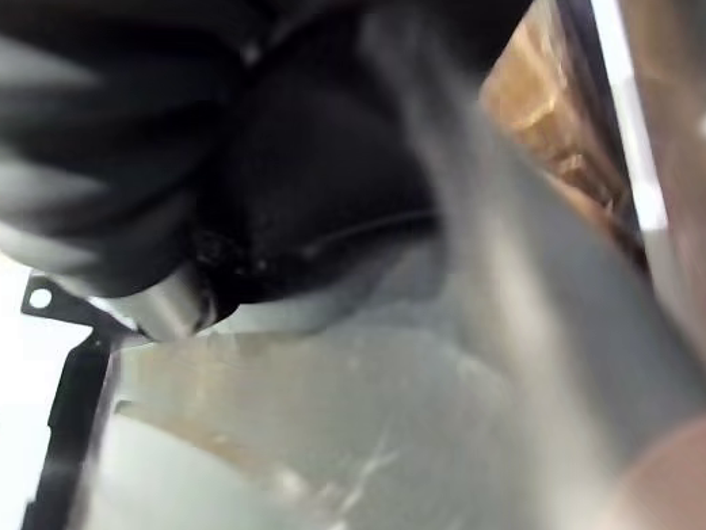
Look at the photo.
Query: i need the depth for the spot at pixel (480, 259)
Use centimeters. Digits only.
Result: 12.7
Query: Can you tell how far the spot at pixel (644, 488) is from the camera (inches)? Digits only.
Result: 3.8
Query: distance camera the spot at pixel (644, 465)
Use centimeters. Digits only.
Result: 10.0
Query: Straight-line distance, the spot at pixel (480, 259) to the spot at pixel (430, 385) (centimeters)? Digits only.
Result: 4.0
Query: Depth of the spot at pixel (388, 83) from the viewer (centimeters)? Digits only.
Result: 8.2
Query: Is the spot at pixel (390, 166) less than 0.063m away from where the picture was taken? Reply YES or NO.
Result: NO
